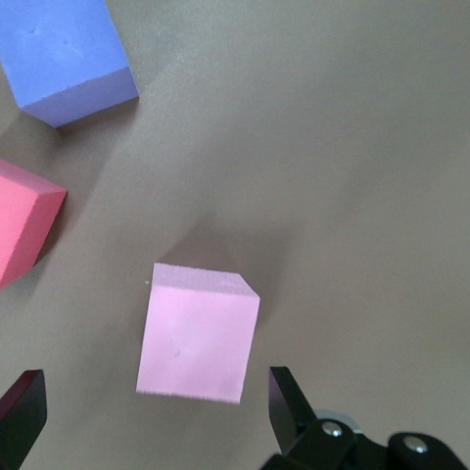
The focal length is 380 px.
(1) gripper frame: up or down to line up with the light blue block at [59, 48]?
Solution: Up
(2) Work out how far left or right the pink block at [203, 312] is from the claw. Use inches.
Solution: Right by 0.9 in
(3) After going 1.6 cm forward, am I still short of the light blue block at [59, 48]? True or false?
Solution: True
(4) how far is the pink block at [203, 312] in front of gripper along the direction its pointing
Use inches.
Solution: 1.8 in
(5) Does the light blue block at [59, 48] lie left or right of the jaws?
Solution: Left
